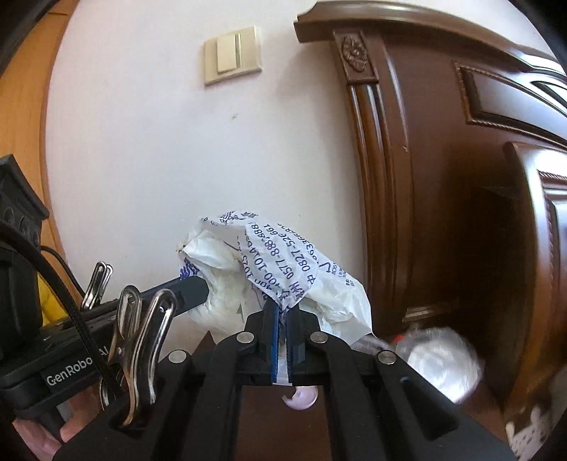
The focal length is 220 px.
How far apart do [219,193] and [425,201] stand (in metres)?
0.252

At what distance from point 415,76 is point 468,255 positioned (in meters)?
0.230

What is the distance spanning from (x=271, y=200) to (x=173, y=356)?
0.226 meters

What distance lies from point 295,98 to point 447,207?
0.220m

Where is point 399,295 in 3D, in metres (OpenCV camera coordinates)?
(0.145, 0.072, 0.240)

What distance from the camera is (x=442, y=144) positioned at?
0.176 m

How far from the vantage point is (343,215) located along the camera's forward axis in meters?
0.255

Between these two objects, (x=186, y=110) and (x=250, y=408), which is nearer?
(x=250, y=408)

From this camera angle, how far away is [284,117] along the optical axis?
229 mm

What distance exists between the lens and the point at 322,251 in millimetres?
277

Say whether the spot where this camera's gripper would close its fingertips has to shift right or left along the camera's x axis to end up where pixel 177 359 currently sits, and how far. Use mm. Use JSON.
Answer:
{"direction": "left", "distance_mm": 38}

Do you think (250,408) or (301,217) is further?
(301,217)

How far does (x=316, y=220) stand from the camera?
0.265m

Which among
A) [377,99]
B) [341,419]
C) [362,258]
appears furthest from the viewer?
[362,258]

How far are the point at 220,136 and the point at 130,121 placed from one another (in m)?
0.184

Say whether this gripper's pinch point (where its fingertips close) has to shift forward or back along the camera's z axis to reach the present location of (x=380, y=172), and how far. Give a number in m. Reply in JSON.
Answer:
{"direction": "forward", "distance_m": 0.064}

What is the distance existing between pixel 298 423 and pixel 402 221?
0.780ft

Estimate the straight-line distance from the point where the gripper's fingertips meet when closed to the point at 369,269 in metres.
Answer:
0.147

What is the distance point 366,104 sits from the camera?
170 mm

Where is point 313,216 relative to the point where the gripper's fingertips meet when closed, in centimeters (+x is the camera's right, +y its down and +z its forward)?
(3.4, -6.2, 13.6)

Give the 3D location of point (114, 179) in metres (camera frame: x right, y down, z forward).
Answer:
(-0.308, -0.106, 0.294)

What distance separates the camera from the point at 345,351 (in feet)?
0.221

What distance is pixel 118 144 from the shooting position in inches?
10.64

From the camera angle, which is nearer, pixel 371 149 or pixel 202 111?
pixel 371 149

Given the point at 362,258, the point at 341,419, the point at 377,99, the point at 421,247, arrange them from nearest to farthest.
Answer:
the point at 341,419 → the point at 377,99 → the point at 421,247 → the point at 362,258

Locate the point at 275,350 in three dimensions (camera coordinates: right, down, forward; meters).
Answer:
(-0.003, 0.042, 0.074)

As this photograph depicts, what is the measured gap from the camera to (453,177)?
185 mm
